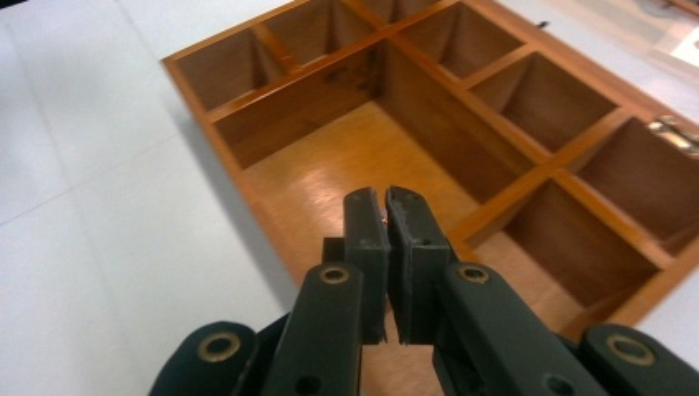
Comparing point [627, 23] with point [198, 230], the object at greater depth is point [627, 23].
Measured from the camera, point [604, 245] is 6 inches away.
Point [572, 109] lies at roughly 8 inches from the camera.
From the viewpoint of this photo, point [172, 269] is 8 inches away.
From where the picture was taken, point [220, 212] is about 9 inches away.
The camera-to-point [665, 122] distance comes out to 7 inches.
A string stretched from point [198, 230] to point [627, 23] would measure 15 inches.
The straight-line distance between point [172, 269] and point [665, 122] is 11 inches.
